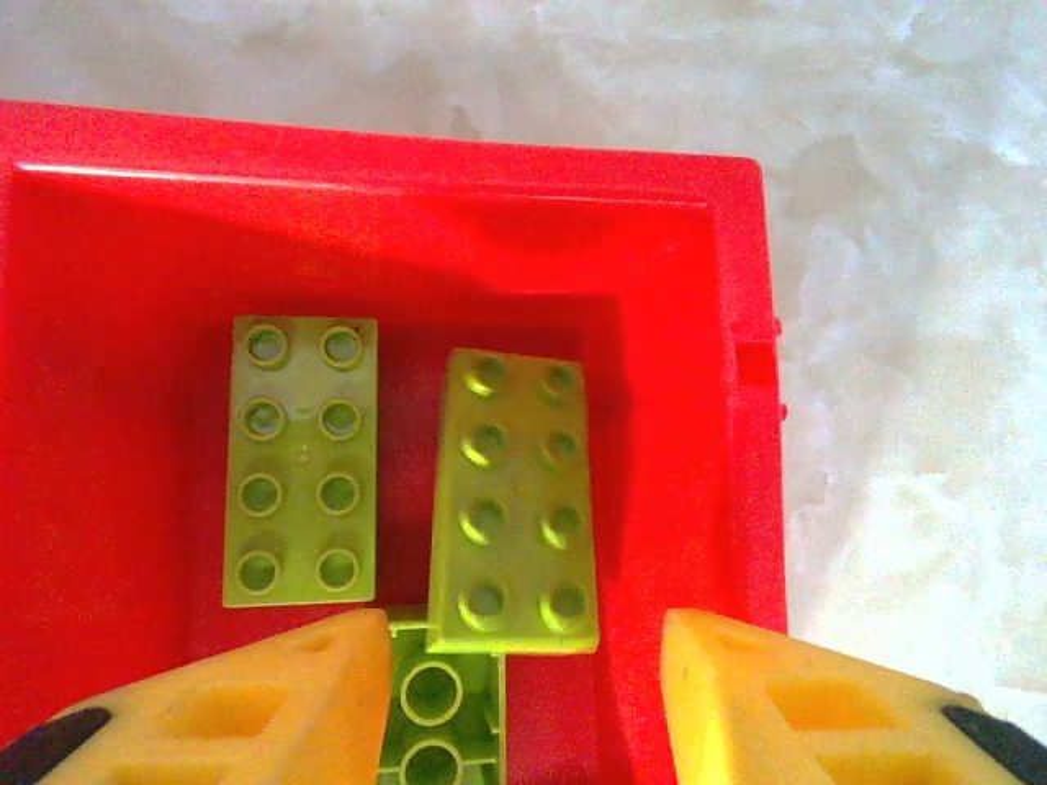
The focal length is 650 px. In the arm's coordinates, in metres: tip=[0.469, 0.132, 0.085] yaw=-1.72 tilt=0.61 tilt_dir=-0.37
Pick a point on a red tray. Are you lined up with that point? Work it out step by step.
Red tray: at (151, 228)
Spot straight below the gripper: (501, 605)
Gap right in the image ≈ -0.057 m
Gap up in the image ≈ 0.062 m
Image right, in the arm's axes = (cos(yaw), sin(yaw)) = (cos(-1.72), sin(-1.72)) = (-0.149, -0.989)
Image up, in the arm's axes = (-sin(yaw), cos(yaw)) = (0.989, -0.149)
Move = gap right × image right + gap up × image up = -0.057 × (-0.149, -0.989) + 0.062 × (0.989, -0.149) = (0.070, 0.047) m
New position = tip + move = (0.469, 0.132) + (0.070, 0.047) = (0.539, 0.179) m
Length of the move = √(0.070² + 0.047²) = 0.084 m
Lined up (within 0.02 m)? 0.084 ≥ 0.02, so no
